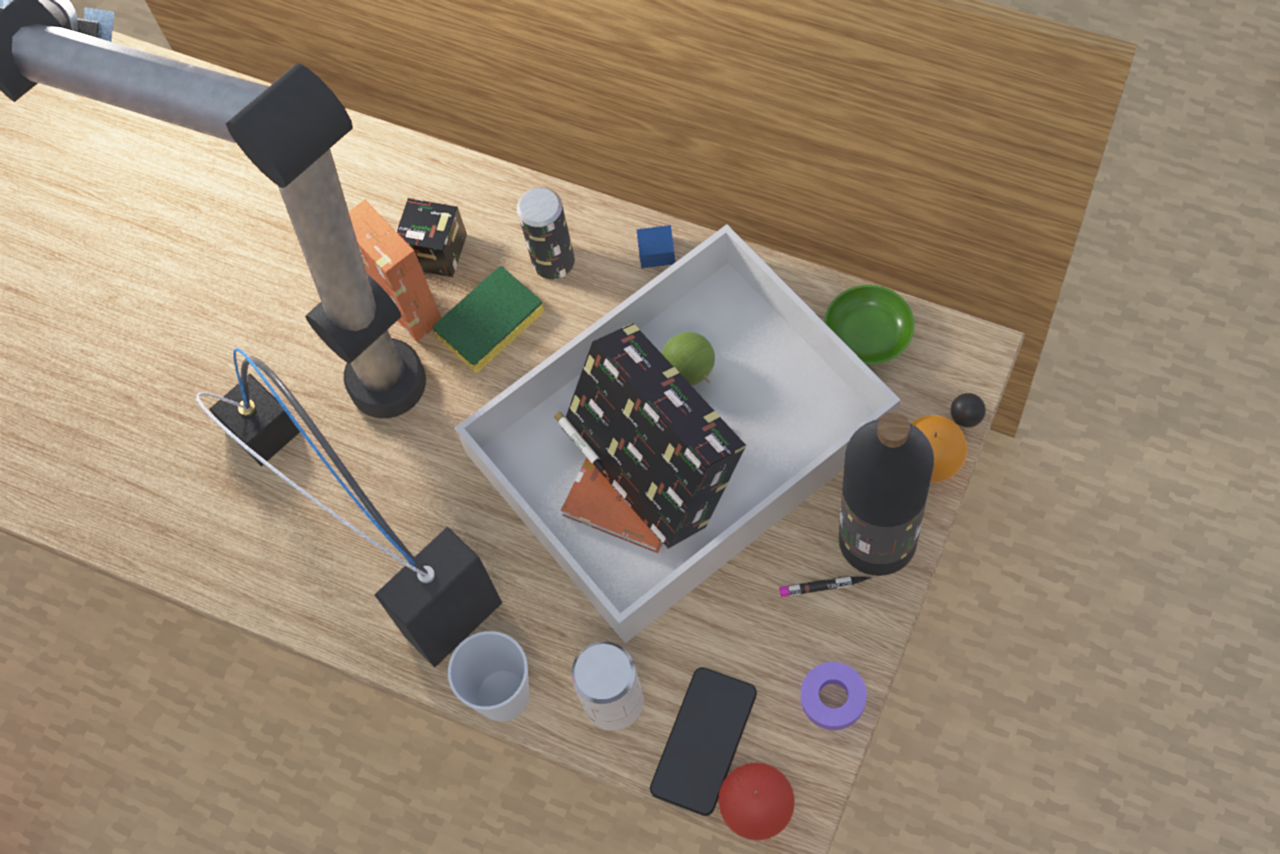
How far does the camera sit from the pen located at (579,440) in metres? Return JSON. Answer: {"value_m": 1.89}
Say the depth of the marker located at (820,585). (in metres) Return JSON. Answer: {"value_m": 1.84}
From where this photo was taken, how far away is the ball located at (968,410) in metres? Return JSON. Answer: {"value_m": 1.88}
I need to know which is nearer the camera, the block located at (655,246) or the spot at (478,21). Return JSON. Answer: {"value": "block located at (655,246)"}
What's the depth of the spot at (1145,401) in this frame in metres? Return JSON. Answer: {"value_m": 2.87}
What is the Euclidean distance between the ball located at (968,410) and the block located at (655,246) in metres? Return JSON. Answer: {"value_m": 0.42}
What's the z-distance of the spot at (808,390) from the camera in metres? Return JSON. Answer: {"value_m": 1.95}
